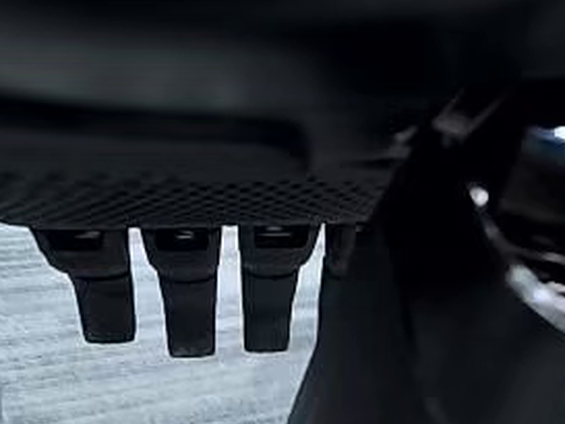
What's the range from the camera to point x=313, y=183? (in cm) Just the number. 7.6
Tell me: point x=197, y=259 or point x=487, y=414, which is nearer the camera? point x=487, y=414
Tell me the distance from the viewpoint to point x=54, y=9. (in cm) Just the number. 5.1
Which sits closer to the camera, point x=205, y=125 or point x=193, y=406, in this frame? point x=205, y=125
